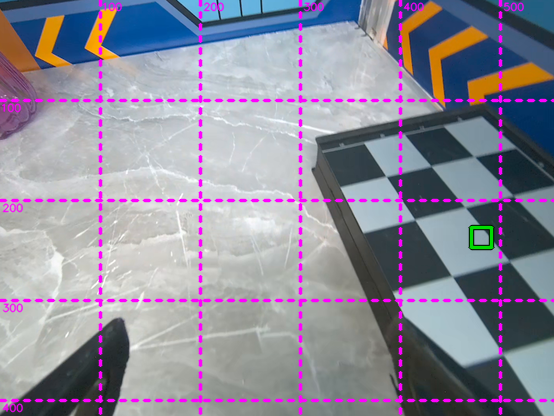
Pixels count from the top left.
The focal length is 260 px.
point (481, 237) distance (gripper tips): 15.2 centimeters.
